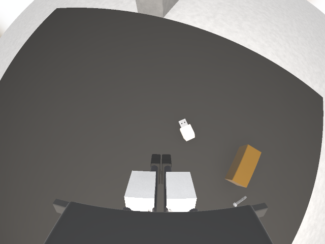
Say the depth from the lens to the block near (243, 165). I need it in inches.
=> 8.1 inches
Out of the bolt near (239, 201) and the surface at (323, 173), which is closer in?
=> the bolt near (239, 201)
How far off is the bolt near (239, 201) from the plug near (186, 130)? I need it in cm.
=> 15.2 centimeters
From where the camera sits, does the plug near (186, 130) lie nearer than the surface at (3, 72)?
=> yes
